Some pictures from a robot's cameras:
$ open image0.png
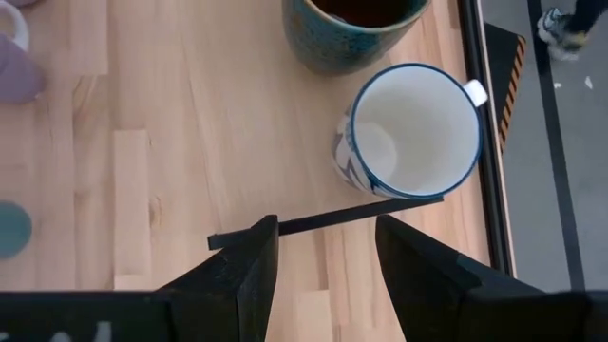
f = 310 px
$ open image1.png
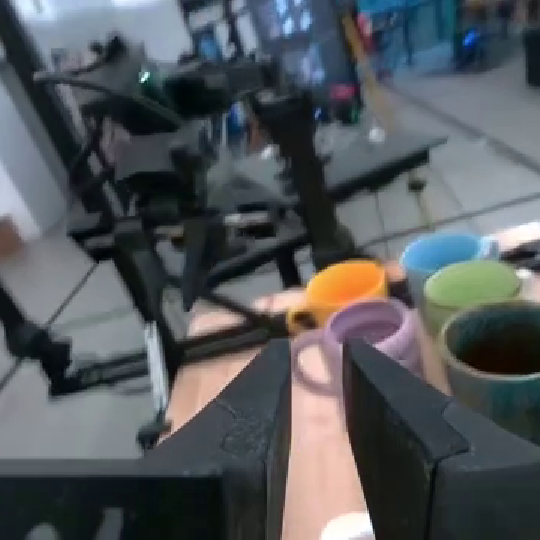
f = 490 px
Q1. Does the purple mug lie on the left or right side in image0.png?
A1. left

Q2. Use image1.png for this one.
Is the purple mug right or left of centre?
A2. right

